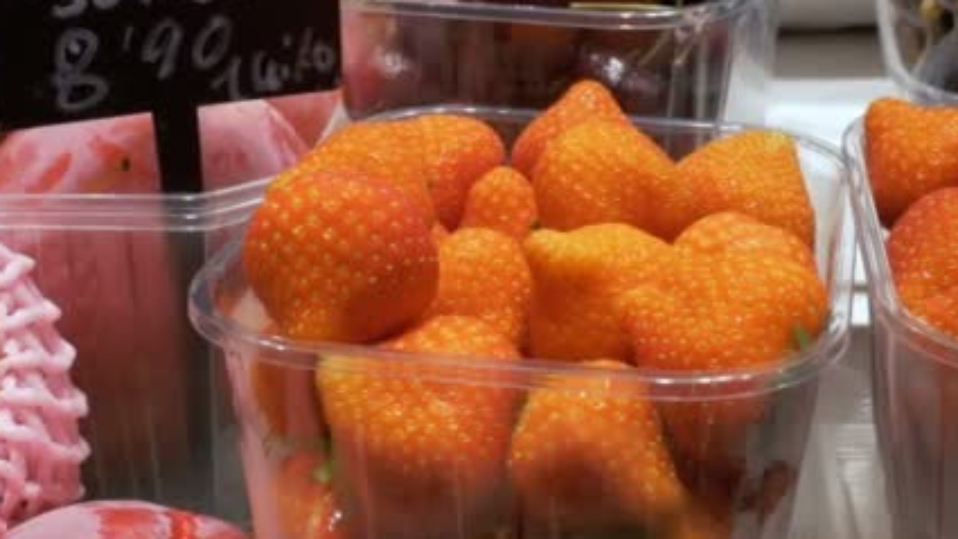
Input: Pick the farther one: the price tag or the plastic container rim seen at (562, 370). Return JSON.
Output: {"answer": "price tag"}
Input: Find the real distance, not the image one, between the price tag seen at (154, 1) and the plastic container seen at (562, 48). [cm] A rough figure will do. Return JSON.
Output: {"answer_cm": 14}
